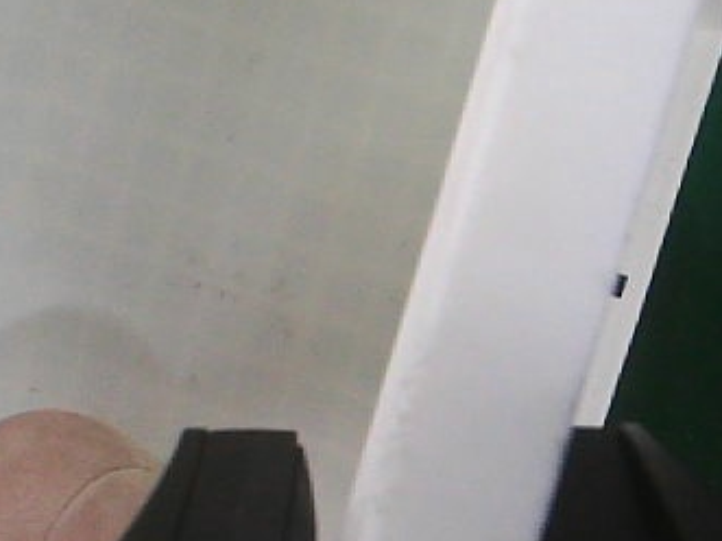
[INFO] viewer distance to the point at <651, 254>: 0.291 metres.
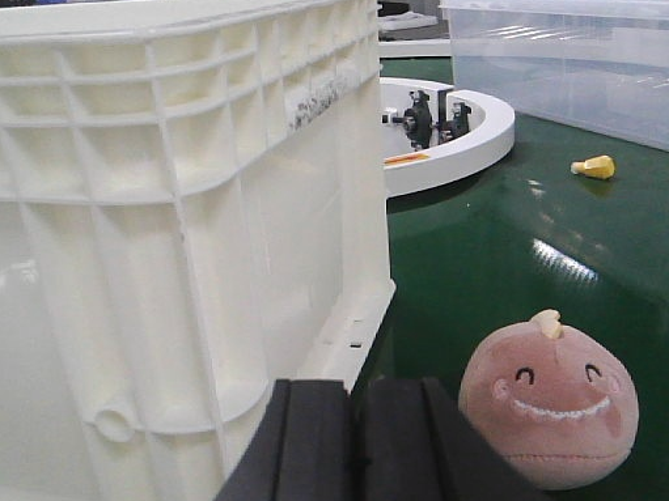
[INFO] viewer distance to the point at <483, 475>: 0.080 metres.
